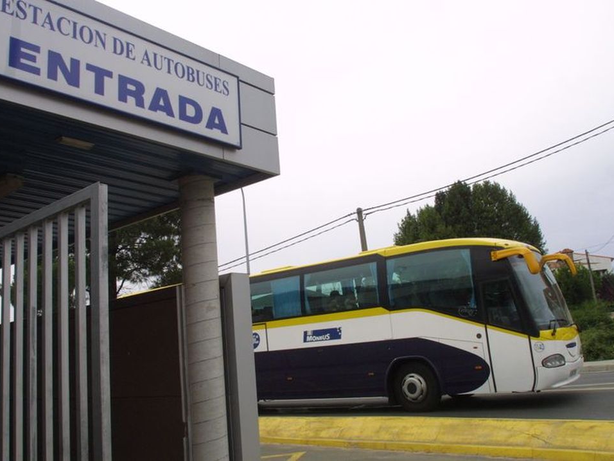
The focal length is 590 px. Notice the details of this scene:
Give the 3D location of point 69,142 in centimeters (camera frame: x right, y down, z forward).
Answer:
(-172, -64, 422)

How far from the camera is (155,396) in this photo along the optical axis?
4.42 meters

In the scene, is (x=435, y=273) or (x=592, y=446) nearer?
(x=592, y=446)

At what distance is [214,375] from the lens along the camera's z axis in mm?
4525

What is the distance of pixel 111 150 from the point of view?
4449mm

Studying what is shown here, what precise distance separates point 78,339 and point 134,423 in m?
1.93

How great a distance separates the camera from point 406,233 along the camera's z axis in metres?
41.8

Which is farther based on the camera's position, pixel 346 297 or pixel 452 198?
pixel 452 198

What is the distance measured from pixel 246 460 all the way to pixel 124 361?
4.05 ft

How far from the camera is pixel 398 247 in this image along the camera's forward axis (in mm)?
11553

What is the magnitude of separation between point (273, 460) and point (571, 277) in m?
43.4

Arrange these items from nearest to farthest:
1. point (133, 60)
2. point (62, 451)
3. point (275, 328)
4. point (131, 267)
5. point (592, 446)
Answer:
point (62, 451)
point (133, 60)
point (592, 446)
point (275, 328)
point (131, 267)

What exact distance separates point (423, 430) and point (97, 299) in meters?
5.99

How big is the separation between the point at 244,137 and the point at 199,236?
926 millimetres

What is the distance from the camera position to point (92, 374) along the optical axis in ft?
9.26

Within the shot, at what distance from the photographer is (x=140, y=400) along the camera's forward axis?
4502 millimetres

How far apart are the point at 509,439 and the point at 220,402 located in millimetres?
4086

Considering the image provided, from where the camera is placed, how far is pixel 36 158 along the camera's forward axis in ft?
15.1

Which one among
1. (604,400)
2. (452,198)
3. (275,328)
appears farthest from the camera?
(452,198)

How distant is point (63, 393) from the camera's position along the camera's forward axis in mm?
2894

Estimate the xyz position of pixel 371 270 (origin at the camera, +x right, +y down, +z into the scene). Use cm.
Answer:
(125, 78, 1152)

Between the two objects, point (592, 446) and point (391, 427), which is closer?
point (592, 446)

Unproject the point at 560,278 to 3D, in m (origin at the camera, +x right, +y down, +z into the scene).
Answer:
(19.15, 3.60, 45.17)
